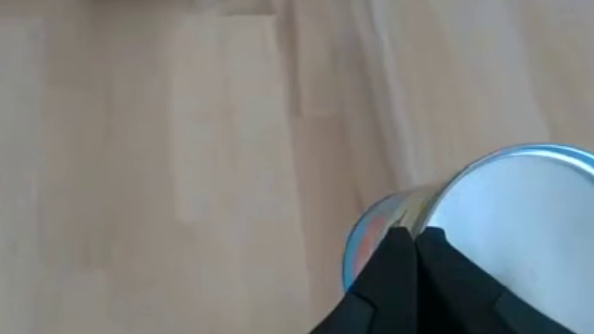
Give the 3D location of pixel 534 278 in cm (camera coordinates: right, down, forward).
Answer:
(6.1, 2.9, 11.6)

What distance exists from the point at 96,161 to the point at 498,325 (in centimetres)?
37.4

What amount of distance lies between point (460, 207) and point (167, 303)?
287 mm

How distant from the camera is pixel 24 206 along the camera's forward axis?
371 millimetres

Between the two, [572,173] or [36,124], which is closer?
[572,173]

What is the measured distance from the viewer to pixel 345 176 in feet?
1.318

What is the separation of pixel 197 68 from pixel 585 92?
305 millimetres

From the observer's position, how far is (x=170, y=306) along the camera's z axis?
0.354m

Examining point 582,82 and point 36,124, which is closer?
point 582,82

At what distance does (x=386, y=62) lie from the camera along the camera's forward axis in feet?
0.885

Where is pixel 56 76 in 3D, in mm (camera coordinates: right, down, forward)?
(-192, -73, 410)

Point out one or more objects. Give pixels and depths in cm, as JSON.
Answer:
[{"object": "silver lid", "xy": [548, 262], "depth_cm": 11.8}]

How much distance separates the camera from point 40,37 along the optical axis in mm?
422

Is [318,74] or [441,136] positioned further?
[318,74]

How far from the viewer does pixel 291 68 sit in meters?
0.434

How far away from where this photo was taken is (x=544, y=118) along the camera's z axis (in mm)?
265

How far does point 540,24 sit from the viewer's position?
0.291m

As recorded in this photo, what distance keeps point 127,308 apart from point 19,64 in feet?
0.714
